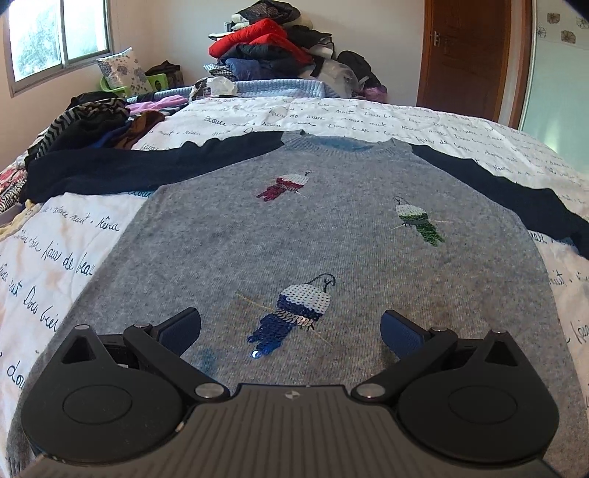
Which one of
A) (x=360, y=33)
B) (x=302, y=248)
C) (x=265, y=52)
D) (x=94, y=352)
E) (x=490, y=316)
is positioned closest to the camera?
(x=94, y=352)

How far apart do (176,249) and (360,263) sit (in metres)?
0.159

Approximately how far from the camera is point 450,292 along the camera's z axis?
186mm

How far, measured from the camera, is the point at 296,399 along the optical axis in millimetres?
58

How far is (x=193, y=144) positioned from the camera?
40.2 cm

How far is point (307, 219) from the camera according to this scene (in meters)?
0.263

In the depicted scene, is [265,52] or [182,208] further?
[265,52]

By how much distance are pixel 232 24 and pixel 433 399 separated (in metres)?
2.479

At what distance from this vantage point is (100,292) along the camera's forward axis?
18.7 cm

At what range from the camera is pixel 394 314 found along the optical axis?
0.130m

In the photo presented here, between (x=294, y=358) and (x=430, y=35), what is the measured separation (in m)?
2.695

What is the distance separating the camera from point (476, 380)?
0.055 metres

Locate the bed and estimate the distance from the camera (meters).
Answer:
(423,121), 0.540 meters

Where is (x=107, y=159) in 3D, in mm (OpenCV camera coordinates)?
(-309, -146, 370)

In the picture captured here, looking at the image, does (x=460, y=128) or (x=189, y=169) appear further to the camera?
(x=460, y=128)

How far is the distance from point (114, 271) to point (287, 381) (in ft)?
0.572

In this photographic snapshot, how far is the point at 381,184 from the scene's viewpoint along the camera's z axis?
0.307 metres

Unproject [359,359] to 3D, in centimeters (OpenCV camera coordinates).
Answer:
(4.2, 6.8, 15.3)

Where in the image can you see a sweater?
(313, 239)
